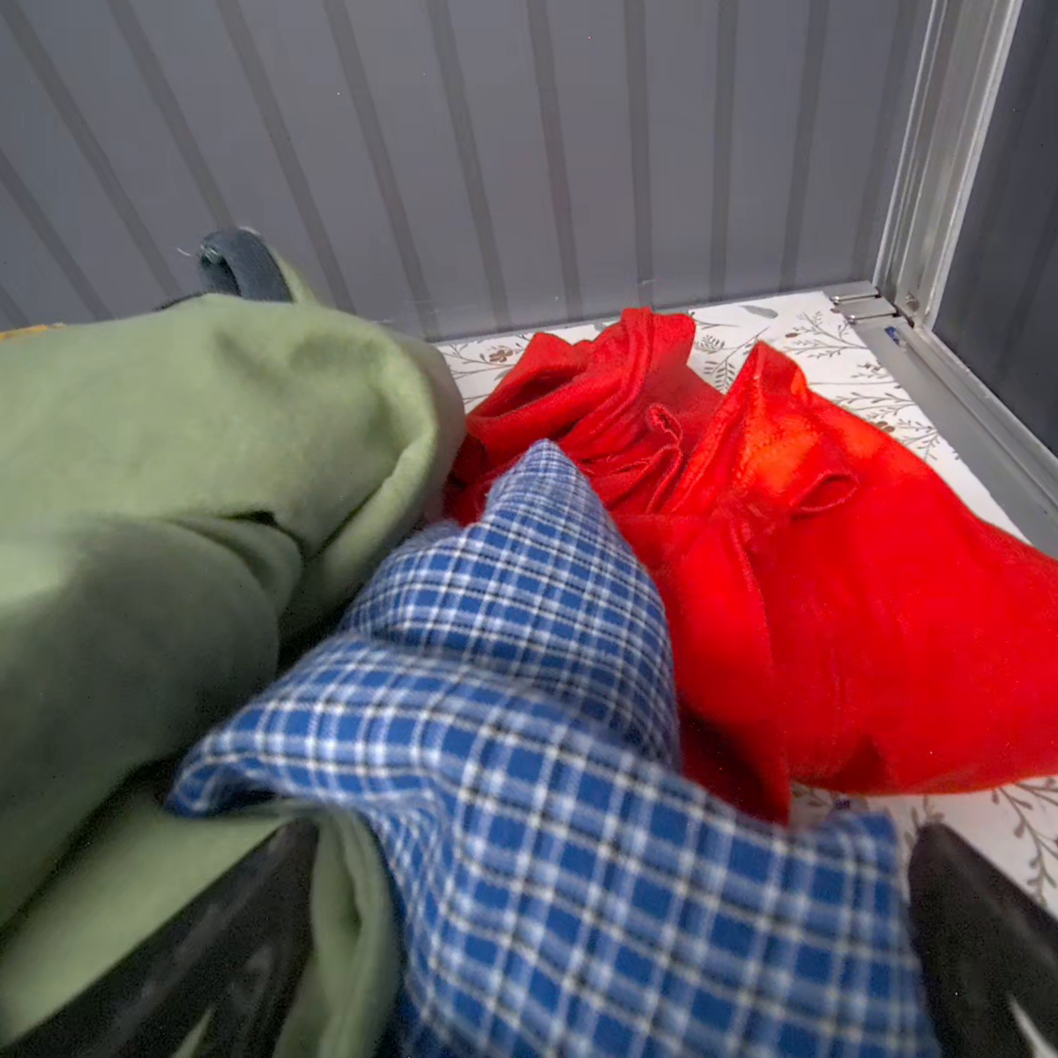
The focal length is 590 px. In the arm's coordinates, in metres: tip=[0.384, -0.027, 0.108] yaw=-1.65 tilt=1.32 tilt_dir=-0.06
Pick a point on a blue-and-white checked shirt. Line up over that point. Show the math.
Blue-and-white checked shirt: pixel (619, 920)
Spot straight below the gripper: (610, 854)
Offset right in the image ≈ 0.003 m
Offset up in the image ≈ -0.016 m
Image right, in the arm's axes = (cos(yaw), sin(yaw)) = (cos(-1.65), sin(-1.65)) = (-0.079, -0.997)
Image up, in the arm's axes = (-sin(yaw), cos(yaw)) = (0.997, -0.079)
Move = offset right · image right + offset up · image up = 0.003 · (-0.079, -0.997) + (-0.016) · (0.997, -0.079) = (-0.016, -0.002) m
Target = tip + move = (0.384, -0.027) + (-0.016, -0.002) = (0.368, -0.029) m
Distance to move = √((-0.016)² + (-0.002)²) = 0.016 m
Lined up already (within 0.02 m)? 0.016 < 0.02, so yes
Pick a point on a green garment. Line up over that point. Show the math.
Green garment: pixel (66, 629)
Spot straight below the gripper: (610, 854)
Offset right in the image ≈ -0.066 m
Offset up in the image ≈ 0.011 m
Image right, in the arm's axes = (cos(yaw), sin(yaw)) = (cos(-1.65), sin(-1.65)) = (-0.079, -0.997)
Image up, in the arm's axes = (-sin(yaw), cos(yaw)) = (0.997, -0.079)
Move = offset right · image right + offset up · image up = -0.066 · (-0.079, -0.997) + 0.011 · (0.997, -0.079) = (0.016, 0.065) m
Target = tip + move = (0.384, -0.027) + (0.016, 0.065) = (0.400, 0.038) m
Distance to move = √(0.016² + 0.065²) = 0.067 m
Lined up already (within 0.02 m)? 0.067 ≥ 0.02, so no
